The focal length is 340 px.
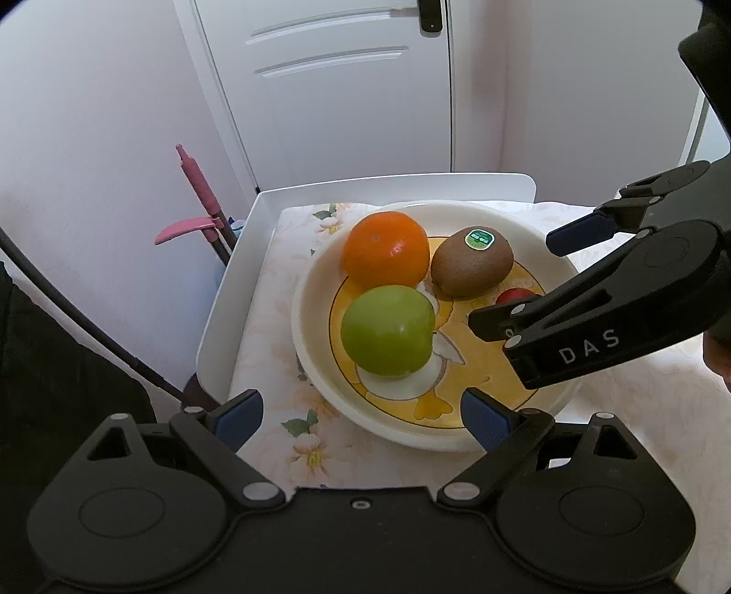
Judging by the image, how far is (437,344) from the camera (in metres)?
0.222

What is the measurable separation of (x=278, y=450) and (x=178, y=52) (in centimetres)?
115.5

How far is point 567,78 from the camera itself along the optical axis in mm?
513

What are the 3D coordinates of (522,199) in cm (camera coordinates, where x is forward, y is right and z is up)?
(29.7, 16.0, 11.5)

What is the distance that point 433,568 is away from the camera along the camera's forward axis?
1.64 inches

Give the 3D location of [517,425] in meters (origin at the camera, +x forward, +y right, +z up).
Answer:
(0.093, 0.048, -0.033)

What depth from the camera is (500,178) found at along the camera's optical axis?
11.19 inches

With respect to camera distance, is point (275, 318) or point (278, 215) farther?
point (278, 215)

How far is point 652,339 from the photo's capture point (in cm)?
6.3

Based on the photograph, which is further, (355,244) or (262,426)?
(355,244)

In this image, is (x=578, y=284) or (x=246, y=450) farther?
(x=246, y=450)

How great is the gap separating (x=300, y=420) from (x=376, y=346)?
0.070 m

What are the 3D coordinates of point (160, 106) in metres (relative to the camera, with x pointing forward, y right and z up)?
(0.689, -0.556, 0.582)

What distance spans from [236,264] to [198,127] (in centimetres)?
96.2

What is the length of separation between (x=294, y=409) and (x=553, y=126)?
86.9cm

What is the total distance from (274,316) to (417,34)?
1021mm

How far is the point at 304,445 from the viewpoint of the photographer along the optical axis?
193mm

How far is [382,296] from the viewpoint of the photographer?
18.9cm

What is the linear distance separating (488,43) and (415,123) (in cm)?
39.4

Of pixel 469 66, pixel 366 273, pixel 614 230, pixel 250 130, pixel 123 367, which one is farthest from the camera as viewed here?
pixel 250 130

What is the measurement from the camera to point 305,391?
8.34 inches

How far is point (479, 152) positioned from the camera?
1.100 meters

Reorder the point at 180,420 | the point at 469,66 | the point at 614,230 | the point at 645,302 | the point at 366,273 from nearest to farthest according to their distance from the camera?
the point at 645,302 < the point at 180,420 < the point at 614,230 < the point at 366,273 < the point at 469,66
